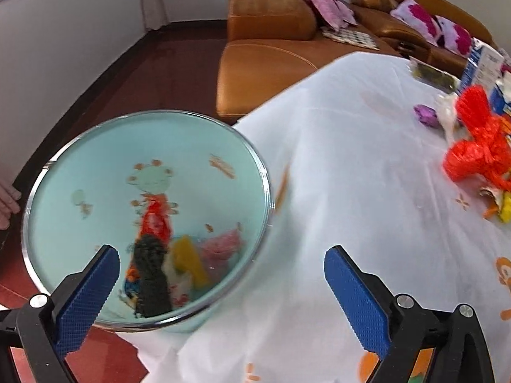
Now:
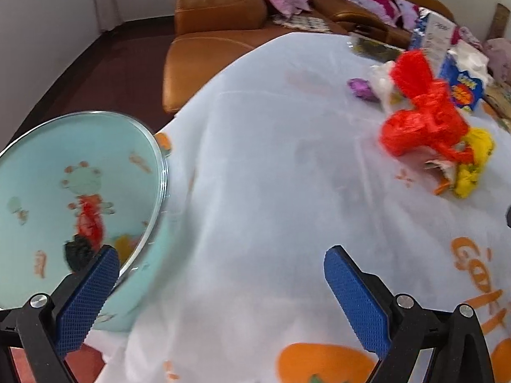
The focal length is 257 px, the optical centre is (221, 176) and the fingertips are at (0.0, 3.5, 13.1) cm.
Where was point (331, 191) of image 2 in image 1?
[413, 210]
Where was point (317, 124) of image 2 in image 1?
[394, 146]
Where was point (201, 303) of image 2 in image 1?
[299, 308]
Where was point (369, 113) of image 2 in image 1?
[432, 138]
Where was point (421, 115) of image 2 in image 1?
[479, 146]
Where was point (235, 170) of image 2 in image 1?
[336, 185]
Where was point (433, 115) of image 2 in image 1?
[489, 147]
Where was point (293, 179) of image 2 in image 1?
[383, 196]
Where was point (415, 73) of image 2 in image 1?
[476, 107]
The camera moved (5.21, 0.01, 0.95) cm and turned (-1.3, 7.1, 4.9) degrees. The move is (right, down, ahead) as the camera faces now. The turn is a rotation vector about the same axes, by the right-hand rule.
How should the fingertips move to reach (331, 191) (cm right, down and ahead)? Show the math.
In image 1: (413, 210)
Lens distortion: too large to triangulate
Depth by eye ~ 16.3 cm
Right of the camera ~ 7.5 cm
Down from the camera ~ 1.0 cm
From the fingertips = (right, down, depth) - fingertips = (7.5, 1.0, 16.3) - (0.0, 3.5, 13.1) = (7.5, -2.5, 3.2) cm
Between the fingers? no
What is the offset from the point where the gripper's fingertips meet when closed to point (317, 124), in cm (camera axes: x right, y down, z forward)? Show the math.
In image 1: (394, 146)
Lens distortion: too large to triangulate
Depth by eye ~ 21.3 cm
Right of the camera ~ 8.5 cm
Down from the camera ~ -4.6 cm
From the fingertips = (right, down, depth) - fingertips = (8.5, -4.6, 21.3) - (0.0, 3.5, 13.1) = (8.5, -8.1, 8.2) cm
Between the fingers? no
